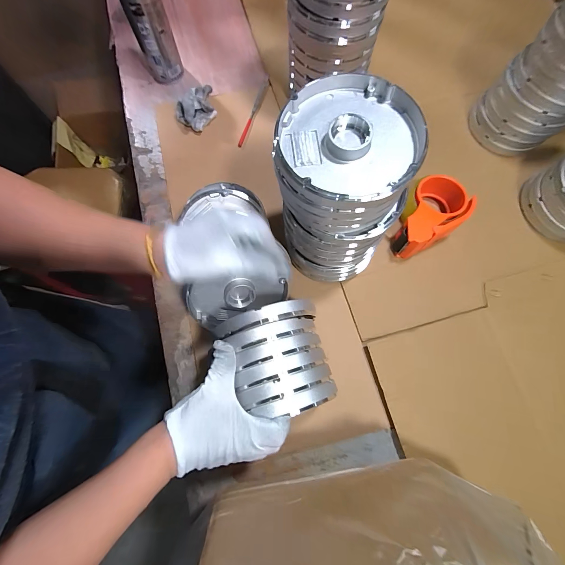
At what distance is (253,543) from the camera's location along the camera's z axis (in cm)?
24.0

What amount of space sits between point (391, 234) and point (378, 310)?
13.1 centimetres

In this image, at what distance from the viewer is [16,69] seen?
850 mm

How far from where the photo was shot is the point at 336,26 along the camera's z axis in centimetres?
37.6

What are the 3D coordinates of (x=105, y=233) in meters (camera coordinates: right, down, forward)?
(-0.166, -0.046, 0.269)

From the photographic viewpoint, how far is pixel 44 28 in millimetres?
817

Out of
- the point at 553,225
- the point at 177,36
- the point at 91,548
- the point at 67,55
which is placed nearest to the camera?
the point at 91,548

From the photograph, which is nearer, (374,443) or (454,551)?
(454,551)

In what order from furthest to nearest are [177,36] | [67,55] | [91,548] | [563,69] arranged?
[67,55] → [177,36] → [563,69] → [91,548]

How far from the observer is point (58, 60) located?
88.0cm

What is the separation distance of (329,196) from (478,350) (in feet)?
1.313

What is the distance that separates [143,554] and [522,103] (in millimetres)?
1560

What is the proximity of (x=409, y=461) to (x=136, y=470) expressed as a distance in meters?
0.273

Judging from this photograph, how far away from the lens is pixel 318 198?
0.258 meters

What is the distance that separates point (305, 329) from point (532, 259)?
0.426 meters

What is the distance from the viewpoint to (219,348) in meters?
0.303

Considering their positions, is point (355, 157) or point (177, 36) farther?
point (177, 36)

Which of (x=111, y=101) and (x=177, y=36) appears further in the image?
(x=111, y=101)

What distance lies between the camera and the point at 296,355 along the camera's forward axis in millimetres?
316

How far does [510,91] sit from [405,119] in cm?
34.8

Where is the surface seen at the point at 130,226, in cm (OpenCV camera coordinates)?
(-14.8, -5.5, 28.0)

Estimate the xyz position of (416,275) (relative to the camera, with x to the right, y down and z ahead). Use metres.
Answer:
(0.220, -0.011, 0.471)

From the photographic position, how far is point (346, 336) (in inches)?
17.52
